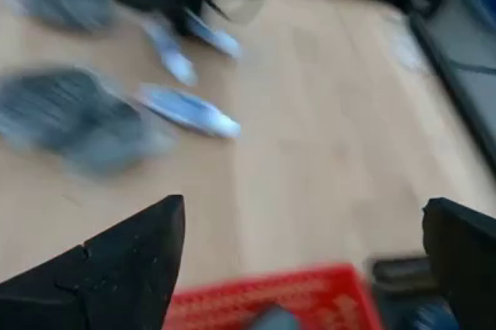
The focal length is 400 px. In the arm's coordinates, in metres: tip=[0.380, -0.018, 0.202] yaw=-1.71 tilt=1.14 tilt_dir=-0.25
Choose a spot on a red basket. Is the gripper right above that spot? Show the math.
Red basket: at (323, 293)
Going straight down, the gripper lands: below the image
Offset right in the image ≈ 0.072 m
Offset up in the image ≈ 0.050 m
Image right, in the arm's axes = (cos(yaw), sin(yaw)) = (cos(-1.71), sin(-1.71)) = (-0.139, -0.990)
Image up, in the arm's axes = (-sin(yaw), cos(yaw)) = (0.990, -0.139)
Move = offset right * image right + offset up * image up = 0.072 * (-0.139, -0.990) + 0.050 * (0.990, -0.139) = (0.039, -0.078) m
Goal = tip + move = (0.380, -0.018) + (0.039, -0.078) = (0.419, -0.096) m
Distance to move = sqrt(0.039^2 + (-0.078)^2) = 0.087 m
Lined up (within 0.02 m)? 0.087 >= 0.02, so no
